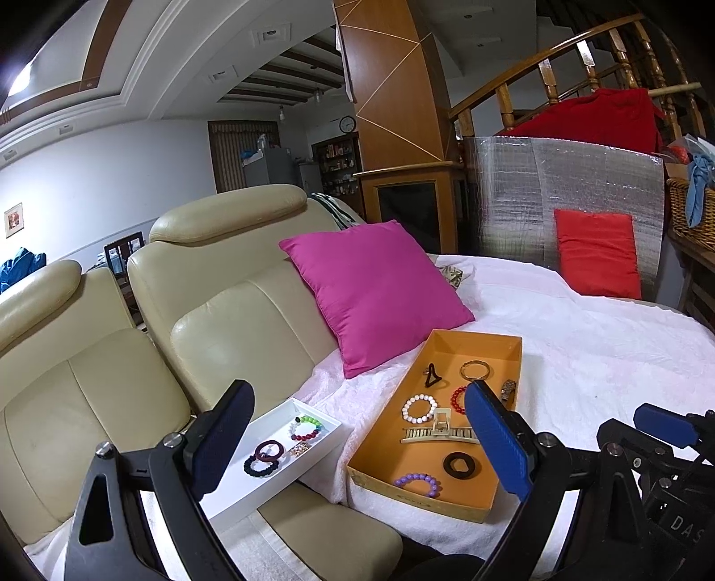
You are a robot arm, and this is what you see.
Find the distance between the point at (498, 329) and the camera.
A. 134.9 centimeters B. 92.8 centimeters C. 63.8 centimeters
C.
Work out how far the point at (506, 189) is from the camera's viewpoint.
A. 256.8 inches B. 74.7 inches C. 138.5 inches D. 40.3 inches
D.
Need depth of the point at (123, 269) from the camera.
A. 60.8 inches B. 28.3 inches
A.
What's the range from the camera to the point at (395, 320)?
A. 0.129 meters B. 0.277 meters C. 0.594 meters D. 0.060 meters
C.
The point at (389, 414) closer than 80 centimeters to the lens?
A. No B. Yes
B.
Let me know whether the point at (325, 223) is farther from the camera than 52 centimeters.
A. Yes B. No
A.
